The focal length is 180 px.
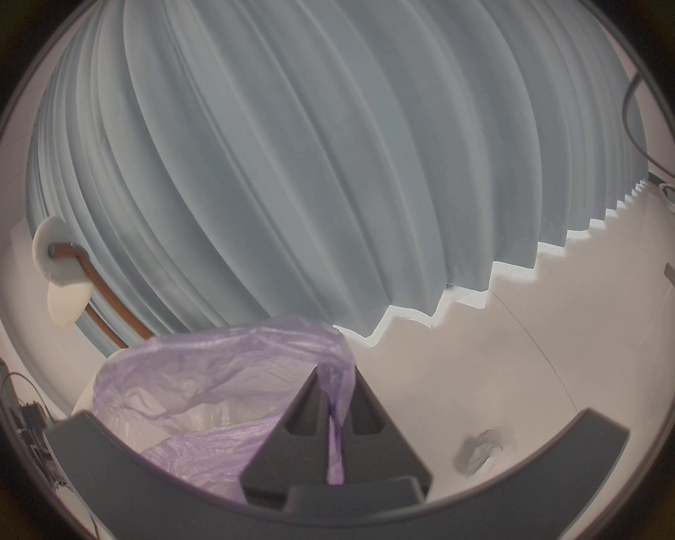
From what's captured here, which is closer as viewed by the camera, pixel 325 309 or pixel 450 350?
pixel 450 350

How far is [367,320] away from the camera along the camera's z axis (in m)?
0.498

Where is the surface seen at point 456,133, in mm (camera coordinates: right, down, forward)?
(226, -260, 251)

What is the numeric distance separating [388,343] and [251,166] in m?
0.566

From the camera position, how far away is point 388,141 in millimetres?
278

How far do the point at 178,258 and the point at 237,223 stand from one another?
0.184 metres

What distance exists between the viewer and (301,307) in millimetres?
502

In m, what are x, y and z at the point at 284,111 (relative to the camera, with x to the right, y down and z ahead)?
(-0.099, -0.305, 0.271)

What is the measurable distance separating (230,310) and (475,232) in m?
0.668

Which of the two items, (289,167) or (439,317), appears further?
(439,317)

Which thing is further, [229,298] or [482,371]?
[229,298]

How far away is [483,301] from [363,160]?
1.631ft

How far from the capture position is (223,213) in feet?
1.140

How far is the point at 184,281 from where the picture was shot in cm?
38.2

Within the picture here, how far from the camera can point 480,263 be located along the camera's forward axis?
0.400 meters

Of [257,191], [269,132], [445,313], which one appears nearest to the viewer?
[269,132]

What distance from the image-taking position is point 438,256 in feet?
1.396

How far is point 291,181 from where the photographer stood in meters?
0.306

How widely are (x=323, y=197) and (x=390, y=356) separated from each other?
441 millimetres

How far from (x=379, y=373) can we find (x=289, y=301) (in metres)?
0.309

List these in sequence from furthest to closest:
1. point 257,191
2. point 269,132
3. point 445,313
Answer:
point 445,313, point 257,191, point 269,132

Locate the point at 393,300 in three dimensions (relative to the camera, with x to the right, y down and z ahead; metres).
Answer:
(0.170, 0.087, 0.528)

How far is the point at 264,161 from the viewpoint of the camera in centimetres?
29.3
